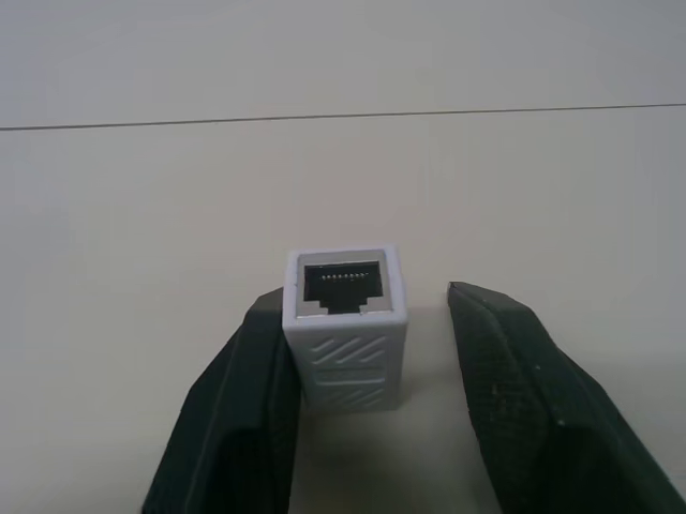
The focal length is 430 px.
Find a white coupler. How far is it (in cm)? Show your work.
Location: (344, 321)
Opposite edges: (284, 332), (406, 326)
Size in the image = √((406 - 284)² + (332 - 326)²) = 122 px
Physical size ≈ 2.1 cm
Depth = focal length × physical size / size in the image = 430 × 2.1 / 122 = 7.4 cm
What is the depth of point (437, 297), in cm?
10.5
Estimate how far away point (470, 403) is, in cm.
8.7
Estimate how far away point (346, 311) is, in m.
0.075
